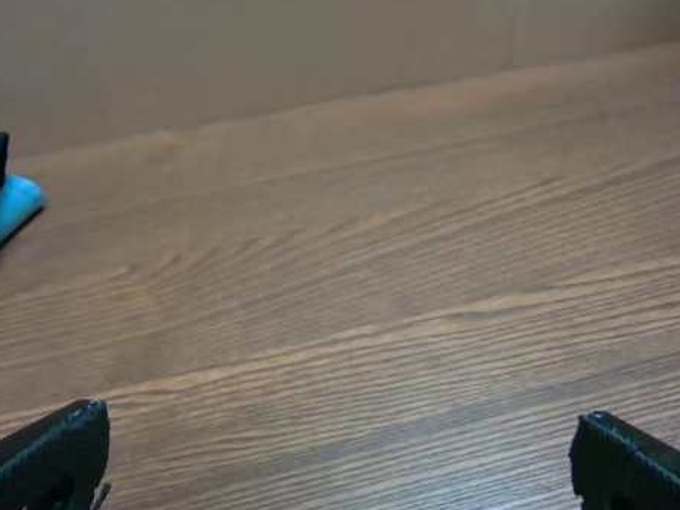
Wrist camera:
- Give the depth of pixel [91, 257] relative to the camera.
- 40.4 cm.
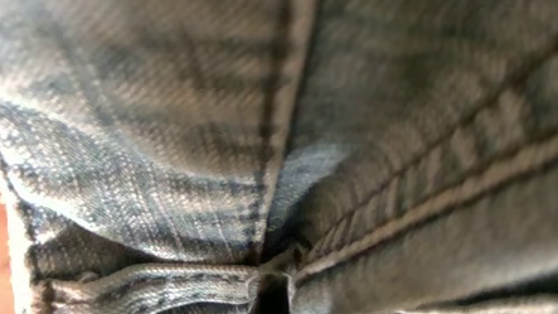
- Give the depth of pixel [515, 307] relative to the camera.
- 8.6 cm.
